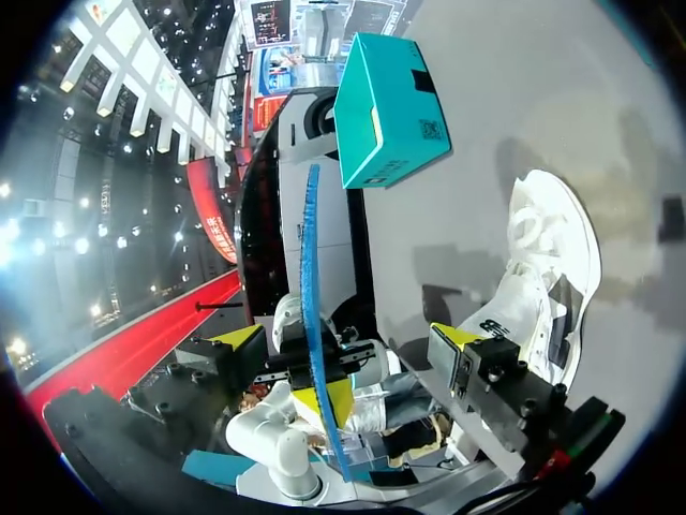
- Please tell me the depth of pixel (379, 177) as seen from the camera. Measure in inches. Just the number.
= 22.2
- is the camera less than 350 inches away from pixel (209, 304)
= Yep
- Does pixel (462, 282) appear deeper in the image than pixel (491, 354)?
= Yep
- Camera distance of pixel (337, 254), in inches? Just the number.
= 105.0
